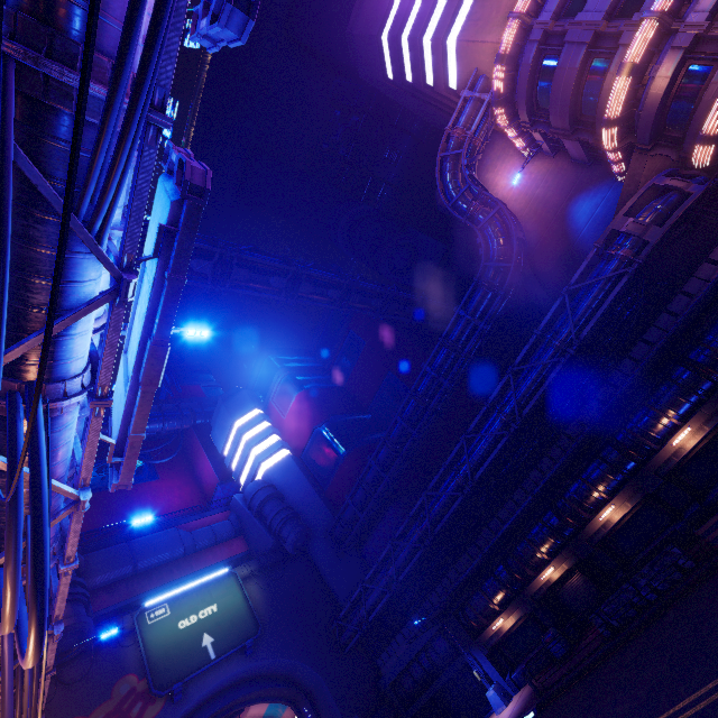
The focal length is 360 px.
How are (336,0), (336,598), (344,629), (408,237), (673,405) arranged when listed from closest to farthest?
(673,405) → (344,629) → (336,598) → (408,237) → (336,0)

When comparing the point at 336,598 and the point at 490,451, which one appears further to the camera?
the point at 336,598

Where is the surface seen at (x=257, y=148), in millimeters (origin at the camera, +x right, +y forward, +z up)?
(-17658, 62438, 36584)

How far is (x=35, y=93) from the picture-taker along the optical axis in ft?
14.2

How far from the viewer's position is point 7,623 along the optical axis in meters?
5.73

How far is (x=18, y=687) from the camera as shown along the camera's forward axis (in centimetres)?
917

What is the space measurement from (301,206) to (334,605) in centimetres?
5862

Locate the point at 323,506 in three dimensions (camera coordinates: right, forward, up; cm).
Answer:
(-371, 3772, -1550)

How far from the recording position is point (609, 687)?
506 inches

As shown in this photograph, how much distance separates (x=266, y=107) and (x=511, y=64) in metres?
50.2

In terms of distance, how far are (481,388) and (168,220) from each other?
35.2 m

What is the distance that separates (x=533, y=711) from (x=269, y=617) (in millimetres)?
20240

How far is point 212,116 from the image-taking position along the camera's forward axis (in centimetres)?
6006

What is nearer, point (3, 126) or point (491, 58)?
point (3, 126)

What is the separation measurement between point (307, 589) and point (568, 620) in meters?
21.5

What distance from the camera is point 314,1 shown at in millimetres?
53656

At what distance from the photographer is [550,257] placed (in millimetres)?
28797

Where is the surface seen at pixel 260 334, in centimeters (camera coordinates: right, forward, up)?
(-1988, 7269, 488)

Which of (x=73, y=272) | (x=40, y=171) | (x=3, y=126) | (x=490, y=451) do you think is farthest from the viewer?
(x=490, y=451)

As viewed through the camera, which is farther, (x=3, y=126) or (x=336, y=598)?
(x=336, y=598)

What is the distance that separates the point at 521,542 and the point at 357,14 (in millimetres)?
45738

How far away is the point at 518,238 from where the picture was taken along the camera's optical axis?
24.1 meters

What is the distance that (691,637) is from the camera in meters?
10.9
